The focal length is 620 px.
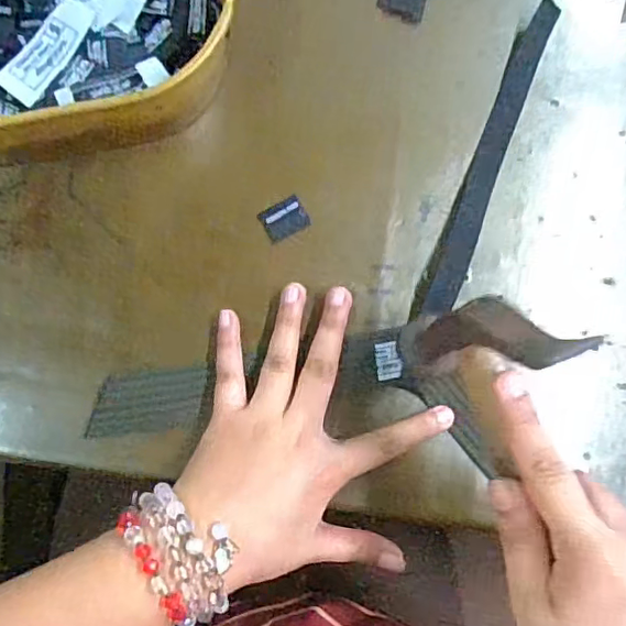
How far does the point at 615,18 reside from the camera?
404 mm

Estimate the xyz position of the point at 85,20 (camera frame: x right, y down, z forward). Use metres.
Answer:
(-0.117, -0.145, 0.339)

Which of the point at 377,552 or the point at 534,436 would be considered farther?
the point at 377,552

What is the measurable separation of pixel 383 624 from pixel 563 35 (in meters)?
0.377

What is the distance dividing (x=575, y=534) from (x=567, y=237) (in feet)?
0.646

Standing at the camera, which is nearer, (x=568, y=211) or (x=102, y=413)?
(x=102, y=413)

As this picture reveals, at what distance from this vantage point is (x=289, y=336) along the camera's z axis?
335mm

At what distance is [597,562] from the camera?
22.7 centimetres

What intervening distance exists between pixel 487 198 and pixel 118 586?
0.290 m

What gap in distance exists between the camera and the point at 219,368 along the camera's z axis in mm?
324

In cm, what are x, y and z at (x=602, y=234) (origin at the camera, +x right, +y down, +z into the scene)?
(16.9, -4.1, 37.7)

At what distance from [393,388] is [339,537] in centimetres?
8.7

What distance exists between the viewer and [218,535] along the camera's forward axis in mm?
270

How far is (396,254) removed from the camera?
364 mm

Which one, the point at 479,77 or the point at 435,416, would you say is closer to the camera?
the point at 435,416

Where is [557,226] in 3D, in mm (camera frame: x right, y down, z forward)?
(143, -46, 377)

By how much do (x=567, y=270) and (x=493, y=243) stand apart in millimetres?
46

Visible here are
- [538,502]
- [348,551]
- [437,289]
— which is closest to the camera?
[538,502]

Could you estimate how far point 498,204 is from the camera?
377 millimetres

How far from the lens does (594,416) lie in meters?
0.358

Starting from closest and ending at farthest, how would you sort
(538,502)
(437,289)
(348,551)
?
(538,502), (348,551), (437,289)

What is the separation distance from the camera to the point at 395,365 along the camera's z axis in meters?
0.342

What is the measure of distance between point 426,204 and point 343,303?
0.268 feet
